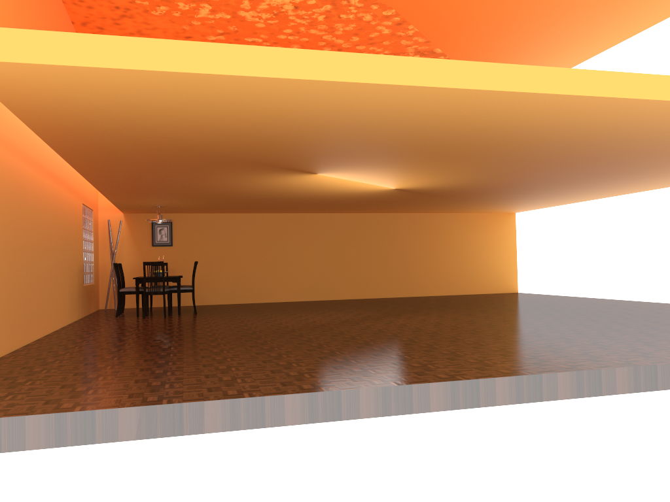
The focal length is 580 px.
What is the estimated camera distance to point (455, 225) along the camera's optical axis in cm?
1213

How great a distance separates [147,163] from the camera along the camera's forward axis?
5.58 m

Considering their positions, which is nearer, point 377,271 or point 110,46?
point 110,46

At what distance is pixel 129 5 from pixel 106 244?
14.4 ft

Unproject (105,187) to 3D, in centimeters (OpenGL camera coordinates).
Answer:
(-285, 78, -719)

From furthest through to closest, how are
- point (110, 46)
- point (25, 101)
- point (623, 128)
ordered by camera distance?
point (623, 128) → point (25, 101) → point (110, 46)

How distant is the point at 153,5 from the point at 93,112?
4.67m

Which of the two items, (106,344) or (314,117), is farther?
(106,344)

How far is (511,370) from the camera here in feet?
11.9

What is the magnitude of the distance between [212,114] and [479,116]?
6.08 feet

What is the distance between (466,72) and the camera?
3.44 meters

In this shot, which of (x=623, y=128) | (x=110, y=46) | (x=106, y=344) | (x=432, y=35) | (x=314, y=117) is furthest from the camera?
(x=432, y=35)

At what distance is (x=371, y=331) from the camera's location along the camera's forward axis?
5.97 m

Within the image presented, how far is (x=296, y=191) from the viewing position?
8019mm

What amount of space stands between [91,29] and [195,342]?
5523 millimetres

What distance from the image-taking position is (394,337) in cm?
540

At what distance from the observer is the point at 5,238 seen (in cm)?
494

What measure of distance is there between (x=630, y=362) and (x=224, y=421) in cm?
265

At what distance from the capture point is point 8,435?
9.09 ft

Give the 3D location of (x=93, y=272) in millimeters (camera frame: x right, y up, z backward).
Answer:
(-4078, -370, -9787)

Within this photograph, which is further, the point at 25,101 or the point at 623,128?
the point at 623,128

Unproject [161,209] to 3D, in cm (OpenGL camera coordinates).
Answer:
(-298, 71, -995)

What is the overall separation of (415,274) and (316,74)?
29.4 ft
